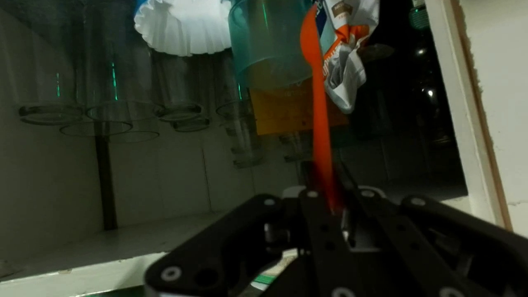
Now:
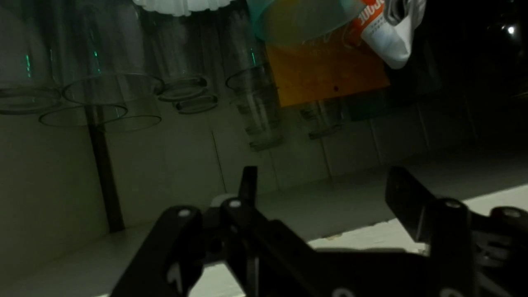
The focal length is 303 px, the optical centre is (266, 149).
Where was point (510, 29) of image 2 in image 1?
[430, 91]
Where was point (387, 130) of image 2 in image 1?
[353, 158]
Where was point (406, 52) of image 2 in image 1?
[346, 105]
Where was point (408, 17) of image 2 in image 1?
[342, 83]
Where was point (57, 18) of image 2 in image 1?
[87, 53]
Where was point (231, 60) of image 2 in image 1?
[221, 93]
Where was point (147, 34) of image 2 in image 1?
[155, 69]
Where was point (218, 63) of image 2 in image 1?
[211, 93]
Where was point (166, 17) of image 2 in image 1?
[172, 56]
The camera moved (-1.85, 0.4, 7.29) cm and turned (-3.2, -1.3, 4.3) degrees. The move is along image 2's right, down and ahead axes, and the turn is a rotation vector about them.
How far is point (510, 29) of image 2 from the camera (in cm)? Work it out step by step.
In image 1: (430, 91)
Lens distortion: small
With the camera's turn undone = (430, 91) rotated by (3.2, 1.3, -4.3) degrees = (436, 60)
Disparity in x = 436 - 510 = -74 px
Pixels from centre = 436 - 266 = 170 px
Depth = (focal length * move right - pixels from centre * move ahead) / disparity = (303 * (-1.85) - 170 * 7.29) / (-74) = (-560.55 - 1239.3) / (-74) = -1799.85 / (-74) = 24.3 cm
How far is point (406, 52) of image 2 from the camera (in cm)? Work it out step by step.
In image 1: (346, 105)
Lens distortion: small
With the camera's turn undone = (346, 105) rotated by (3.2, 1.3, -4.3) degrees = (350, 81)
Disparity in x = 350 - 406 = -56 px
Pixels from centre = 350 - 266 = 84 px
Depth = (focal length * move right - pixels from centre * move ahead) / disparity = (303 * (-1.85) - 84 * 7.29) / (-56) = (-560.55 - 612.36) / (-56) = -1172.91 / (-56) = 20.9 cm
